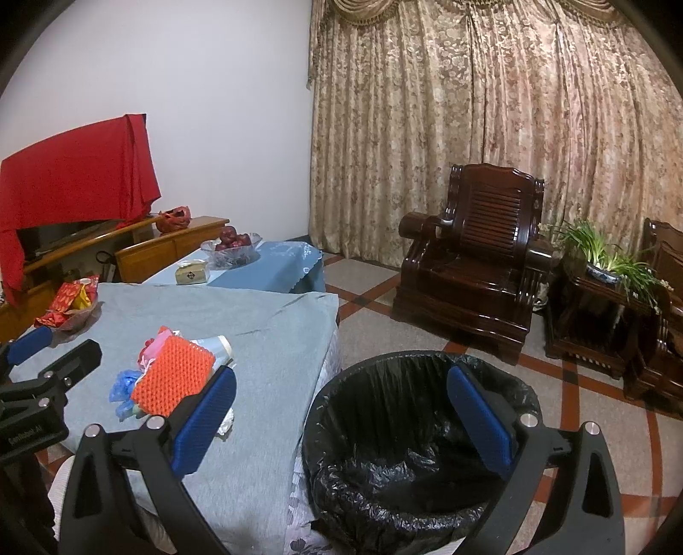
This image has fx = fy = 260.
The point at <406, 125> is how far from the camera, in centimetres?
Roughly 187.7 centimetres.
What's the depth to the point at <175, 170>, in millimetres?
1522 millimetres.
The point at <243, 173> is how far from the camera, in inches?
Roughly 80.0 inches.
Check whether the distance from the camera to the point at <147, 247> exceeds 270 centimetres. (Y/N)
N
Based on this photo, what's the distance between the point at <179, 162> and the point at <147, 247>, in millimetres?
Just about 783 millimetres.
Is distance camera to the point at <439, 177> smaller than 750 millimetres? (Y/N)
N
